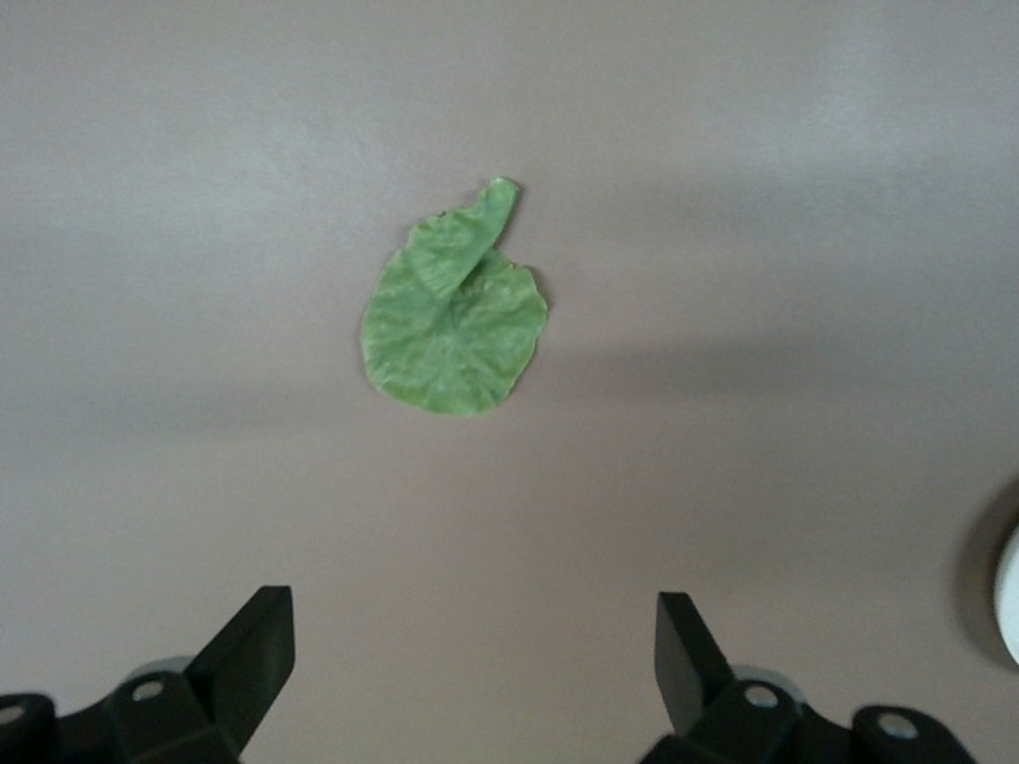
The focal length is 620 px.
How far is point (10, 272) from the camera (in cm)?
37.4
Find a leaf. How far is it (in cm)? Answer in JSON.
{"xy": [454, 317], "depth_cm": 37.9}
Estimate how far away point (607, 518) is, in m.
0.42
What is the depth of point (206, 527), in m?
0.42
